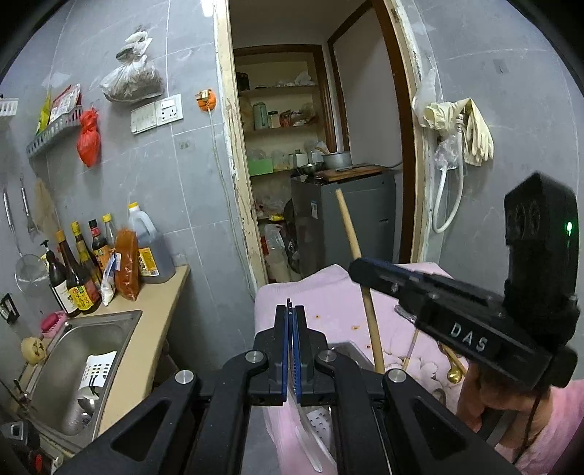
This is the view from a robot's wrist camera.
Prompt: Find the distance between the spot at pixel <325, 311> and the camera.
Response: Estimated at 419mm.

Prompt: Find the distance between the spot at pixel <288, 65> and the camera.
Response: Estimated at 1500mm.

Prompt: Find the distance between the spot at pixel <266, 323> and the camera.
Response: Estimated at 419mm.

